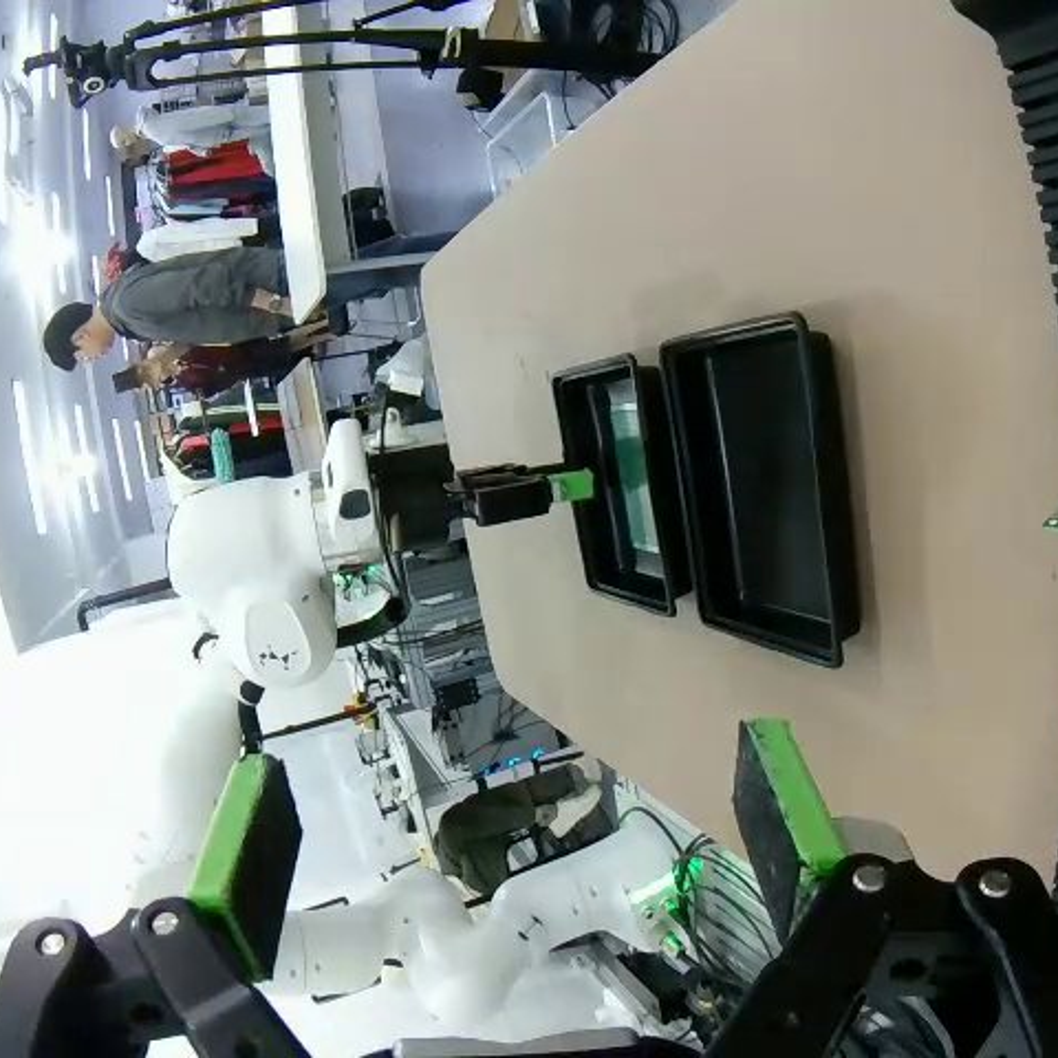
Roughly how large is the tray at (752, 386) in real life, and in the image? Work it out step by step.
True size ≈ 19.0 cm
Opposite edges: (741, 325), (791, 652)
Apparent size = √((791 - 741)² + (652 - 325)²) = 331 px
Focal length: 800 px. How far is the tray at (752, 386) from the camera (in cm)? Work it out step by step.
Distance from the camera = focal length × true size / apparent size = 800 × 19.0 / 331 = 45.9 cm
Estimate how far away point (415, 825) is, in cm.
265.3
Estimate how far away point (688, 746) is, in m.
0.645
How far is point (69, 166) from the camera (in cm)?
507.7
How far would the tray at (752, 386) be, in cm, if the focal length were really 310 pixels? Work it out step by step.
Distance from the camera = focal length × true size / apparent size = 310 × 19.0 / 331 = 17.8 cm
